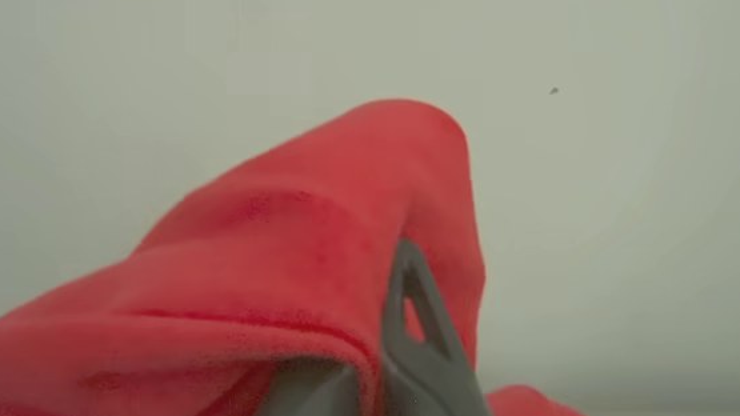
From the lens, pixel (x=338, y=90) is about 38.8 cm away.
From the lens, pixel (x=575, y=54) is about 39.7 cm away.
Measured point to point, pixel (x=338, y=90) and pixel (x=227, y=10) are 7.5 cm apart.
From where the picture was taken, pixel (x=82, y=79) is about 36.0 cm away.
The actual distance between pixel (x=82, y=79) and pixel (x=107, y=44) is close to 2.5 cm.
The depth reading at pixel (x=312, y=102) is 38.8 cm.
